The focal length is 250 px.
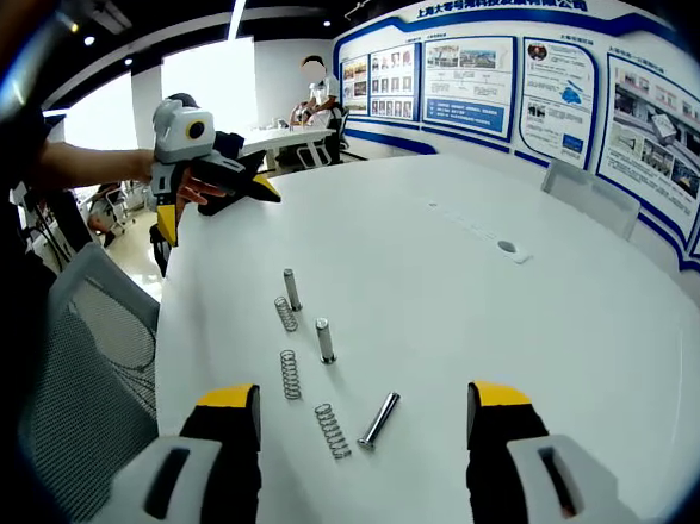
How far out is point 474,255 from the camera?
39.3 cm

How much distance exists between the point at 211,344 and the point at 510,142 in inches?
95.63

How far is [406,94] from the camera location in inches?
102.48

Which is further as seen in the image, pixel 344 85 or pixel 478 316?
pixel 344 85

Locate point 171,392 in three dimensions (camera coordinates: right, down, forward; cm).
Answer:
(-20.4, 14.3, 20.1)

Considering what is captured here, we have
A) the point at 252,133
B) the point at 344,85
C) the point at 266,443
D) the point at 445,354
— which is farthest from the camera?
the point at 344,85

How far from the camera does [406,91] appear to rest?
2.579m

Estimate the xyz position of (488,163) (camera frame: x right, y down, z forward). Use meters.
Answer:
(1.309, -0.958, 2.019)

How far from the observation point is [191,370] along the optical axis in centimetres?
22.8

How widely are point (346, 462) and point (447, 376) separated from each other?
0.425 ft

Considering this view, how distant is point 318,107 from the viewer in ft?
7.834

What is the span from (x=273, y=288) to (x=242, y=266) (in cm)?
9.1

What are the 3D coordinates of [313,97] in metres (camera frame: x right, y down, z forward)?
(-0.469, -1.978, 2.529)

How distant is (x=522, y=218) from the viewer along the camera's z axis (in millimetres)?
523

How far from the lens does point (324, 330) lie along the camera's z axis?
21.6 centimetres

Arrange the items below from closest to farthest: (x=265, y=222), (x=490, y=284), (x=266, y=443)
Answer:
(x=266, y=443) < (x=490, y=284) < (x=265, y=222)

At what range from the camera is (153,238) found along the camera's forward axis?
2.810 ft

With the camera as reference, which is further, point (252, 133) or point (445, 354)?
point (252, 133)

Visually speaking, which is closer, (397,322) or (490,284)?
(397,322)

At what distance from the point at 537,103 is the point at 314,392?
2342 mm

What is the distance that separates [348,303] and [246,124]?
441.8 cm

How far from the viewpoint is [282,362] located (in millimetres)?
241

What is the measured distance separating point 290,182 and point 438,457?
0.772 m
